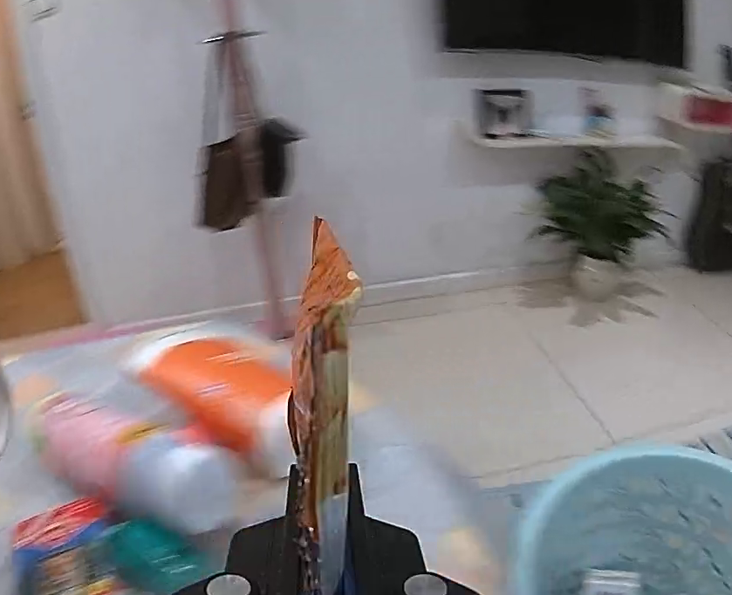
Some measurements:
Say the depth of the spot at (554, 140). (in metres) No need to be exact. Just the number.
1.7
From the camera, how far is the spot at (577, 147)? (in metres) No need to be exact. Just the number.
1.9
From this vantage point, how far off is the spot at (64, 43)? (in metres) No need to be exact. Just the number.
1.4
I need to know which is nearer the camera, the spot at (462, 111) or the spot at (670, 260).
spot at (462, 111)
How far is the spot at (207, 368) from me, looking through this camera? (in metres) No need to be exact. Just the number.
0.3
